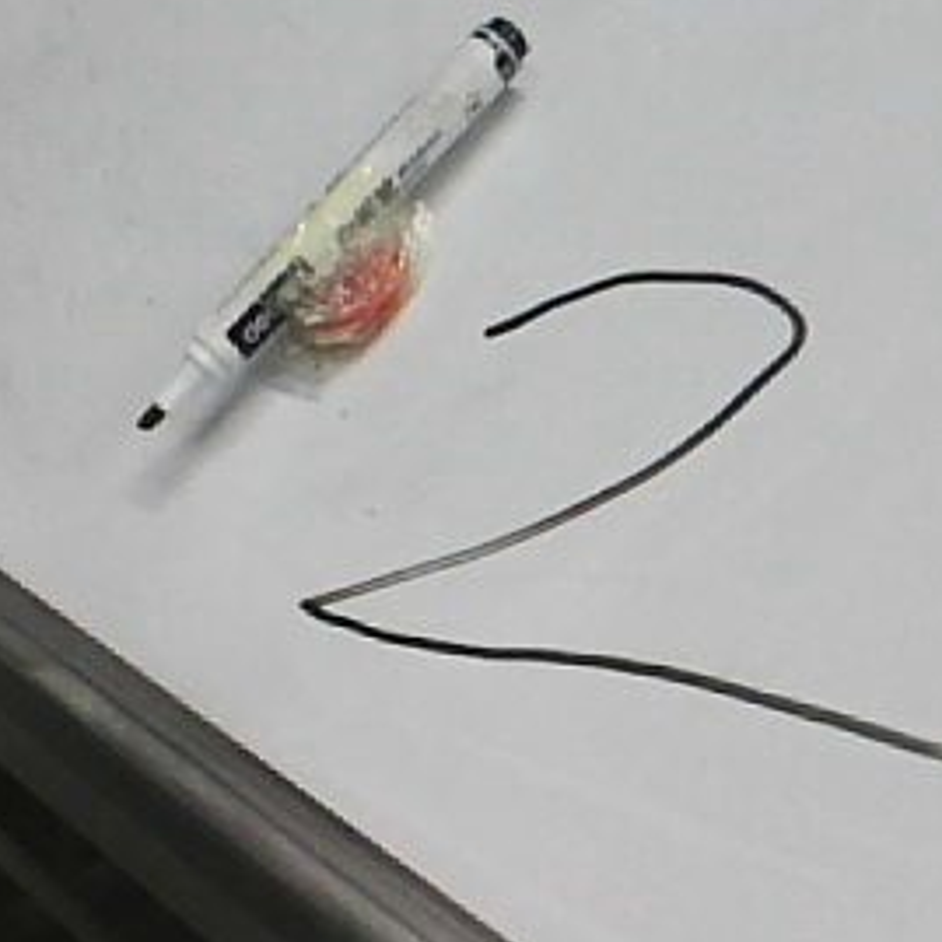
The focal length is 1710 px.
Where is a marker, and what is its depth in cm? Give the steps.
Position in the image: (435, 117)
Edge pixels: (142, 429), (517, 32)
Size in pixels = √((517 − 142)² + (429 − 32)²) = 546 px
Actual size ≈ 13.8 cm
Distance = focal length × actual size / size in pixels = 1710 × 13.8 / 546 = 43.2 cm
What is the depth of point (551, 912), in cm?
35.1
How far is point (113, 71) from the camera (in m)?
0.53
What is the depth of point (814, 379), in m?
0.37
